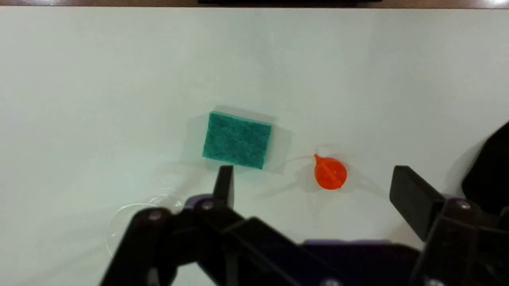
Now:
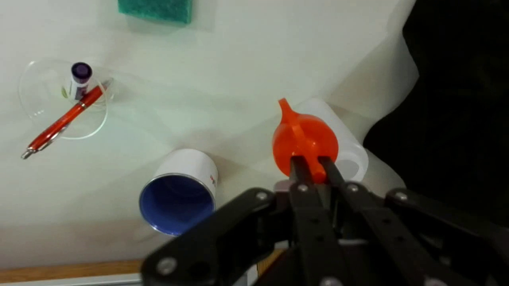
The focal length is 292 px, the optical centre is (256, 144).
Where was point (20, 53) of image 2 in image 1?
[105, 180]
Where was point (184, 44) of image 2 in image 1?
[254, 182]
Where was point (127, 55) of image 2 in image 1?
[199, 188]
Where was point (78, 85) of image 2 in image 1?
hidden
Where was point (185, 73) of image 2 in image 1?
[250, 206]
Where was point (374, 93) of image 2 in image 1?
hidden
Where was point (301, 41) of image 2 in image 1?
[363, 186]
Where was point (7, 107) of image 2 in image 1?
[80, 224]
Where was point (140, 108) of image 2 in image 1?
hidden
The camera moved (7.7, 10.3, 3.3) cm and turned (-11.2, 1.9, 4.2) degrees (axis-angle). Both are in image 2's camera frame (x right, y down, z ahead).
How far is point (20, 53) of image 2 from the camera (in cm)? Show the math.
In image 1: (105, 180)
Lens distortion: small
Without the rotation = (105, 180) rotated by (11.2, -1.9, -4.2) degrees = (95, 134)
Disparity in y = 134 - 53 = 81 px
Pixels from centre = 134 - 144 = -10 px
Depth = (focal length * move down - pixels from centre * move ahead) / disparity = (292 * 10.3 - (-10) * 3.3) / 81 = (3007.6 - (-33)) / 81 = 3040.6 / 81 = 37.5 cm
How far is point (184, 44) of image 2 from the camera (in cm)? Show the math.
In image 1: (254, 182)
Lens distortion: small
Without the rotation = (254, 182) rotated by (11.2, -1.9, -4.2) degrees = (245, 125)
Disparity in y = 125 - 44 = 81 px
Pixels from centre = 125 - 144 = -19 px
Depth = (focal length * move down - pixels from centre * move ahead) / disparity = (292 * 10.3 - (-19) * 3.3) / 81 = (3007.6 - (-62.7)) / 81 = 3070.3 / 81 = 37.9 cm
